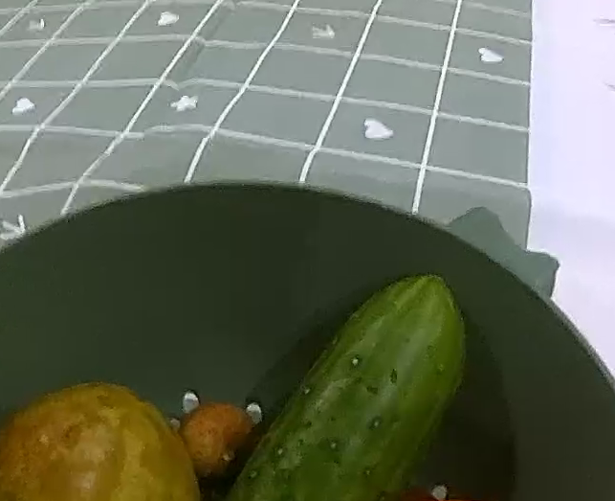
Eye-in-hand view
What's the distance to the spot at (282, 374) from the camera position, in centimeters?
Around 22.2 cm.
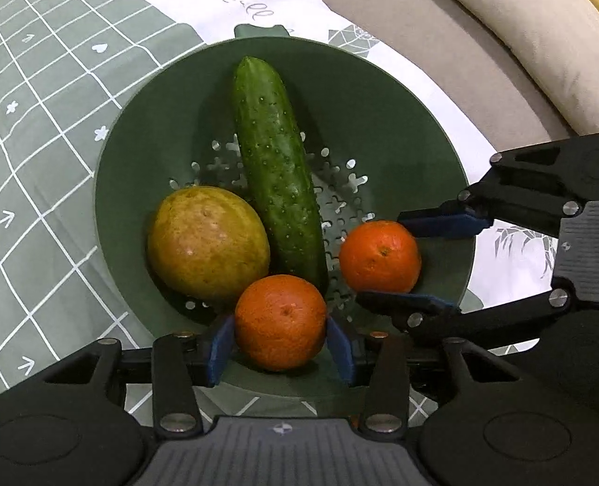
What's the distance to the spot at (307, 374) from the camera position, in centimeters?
Around 15.4 cm.
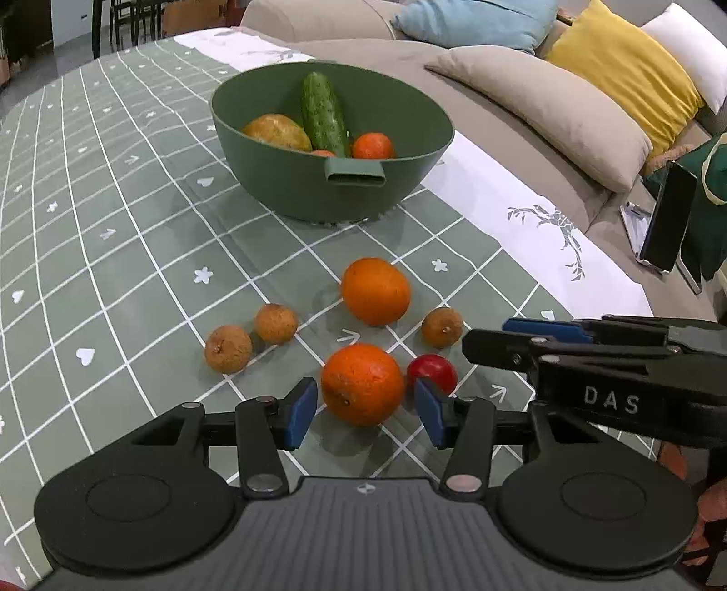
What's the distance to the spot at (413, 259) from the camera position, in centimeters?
Around 25.6 cm.
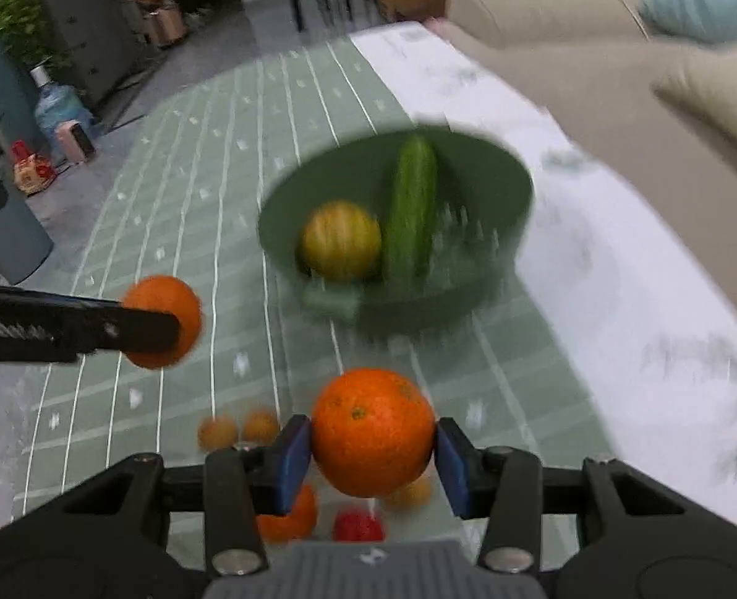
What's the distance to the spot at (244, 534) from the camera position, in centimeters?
Around 6.2 cm.
